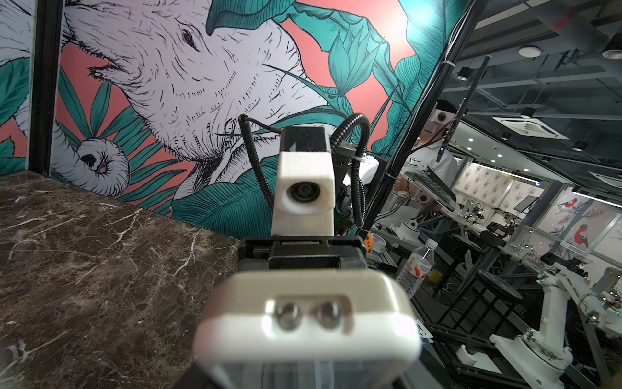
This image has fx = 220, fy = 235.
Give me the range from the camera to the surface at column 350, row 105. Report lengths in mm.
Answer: about 672 mm
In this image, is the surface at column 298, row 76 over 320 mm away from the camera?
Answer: yes
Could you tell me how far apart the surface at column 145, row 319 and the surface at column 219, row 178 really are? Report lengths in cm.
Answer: about 40.2 cm
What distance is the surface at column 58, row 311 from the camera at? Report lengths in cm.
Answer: about 34.9 cm
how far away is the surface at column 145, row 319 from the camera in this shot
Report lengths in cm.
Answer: about 39.3 cm
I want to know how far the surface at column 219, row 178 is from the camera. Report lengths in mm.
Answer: about 708 mm
